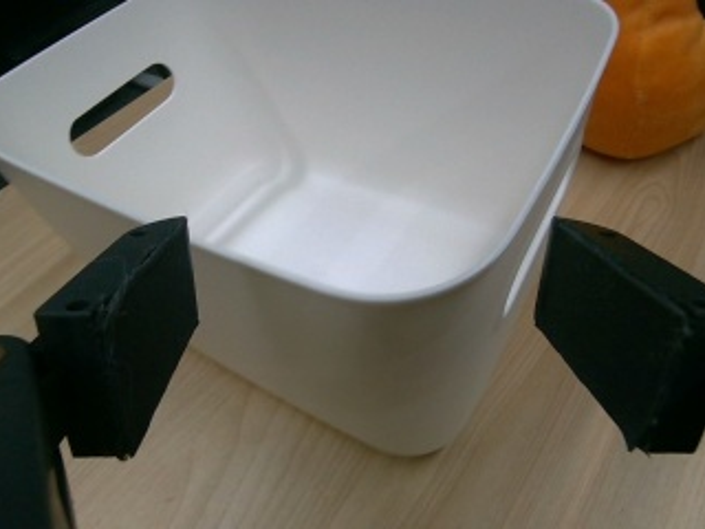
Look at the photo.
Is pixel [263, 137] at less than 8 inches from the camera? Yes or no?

No.

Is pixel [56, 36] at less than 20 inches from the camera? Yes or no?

No.

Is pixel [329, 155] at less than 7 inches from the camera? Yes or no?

No.

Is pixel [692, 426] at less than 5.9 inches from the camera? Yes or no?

Yes.

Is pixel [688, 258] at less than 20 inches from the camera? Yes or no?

Yes.

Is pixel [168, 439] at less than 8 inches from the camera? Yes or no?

No.

